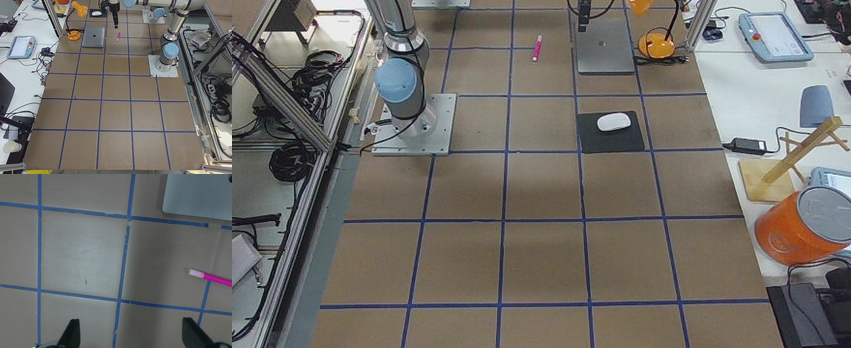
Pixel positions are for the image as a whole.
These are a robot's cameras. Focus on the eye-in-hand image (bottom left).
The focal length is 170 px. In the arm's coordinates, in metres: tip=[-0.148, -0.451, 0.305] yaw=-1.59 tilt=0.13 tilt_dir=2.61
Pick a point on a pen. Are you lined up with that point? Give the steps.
Pen: pixel (210, 277)
Spot straight below the gripper: (128, 257)
Error right in the picture ~ 0.217 m
Error up in the picture ~ -0.052 m
Picture right, in the arm's axes = (cos(yaw), sin(yaw)) = (cos(-1.59), sin(-1.59)) = (-0.019, -1.000)
Picture up, in the arm's axes = (-sin(yaw), cos(yaw)) = (1.000, -0.019)
Move = error right * picture right + error up * picture up = 0.217 * (-0.019, -1.000) + (-0.052) * (1.000, -0.019) = (-0.056, -0.216) m
Target = tip + move = (-0.148, -0.451) + (-0.056, -0.216) = (-0.204, -0.667) m
Length of the move = sqrt((-0.056)**2 + (-0.216)**2) = 0.223 m
Lined up (within 0.02 m)? 0.223 >= 0.02, so no
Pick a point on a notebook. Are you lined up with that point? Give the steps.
Notebook: pixel (199, 191)
Spot straight below the gripper: (128, 257)
Error right in the picture ~ 0.171 m
Error up in the picture ~ 0.165 m
Picture right, in the arm's axes = (cos(yaw), sin(yaw)) = (cos(-1.59), sin(-1.59)) = (-0.019, -1.000)
Picture up, in the arm's axes = (-sin(yaw), cos(yaw)) = (1.000, -0.019)
Move = error right * picture right + error up * picture up = 0.171 * (-0.019, -1.000) + 0.165 * (1.000, -0.019) = (0.162, -0.174) m
Target = tip + move = (-0.148, -0.451) + (0.162, -0.174) = (0.014, -0.625) m
Length of the move = sqrt(0.162**2 + (-0.174)**2) = 0.238 m
Lined up (within 0.02 m)? 0.238 >= 0.02, so no
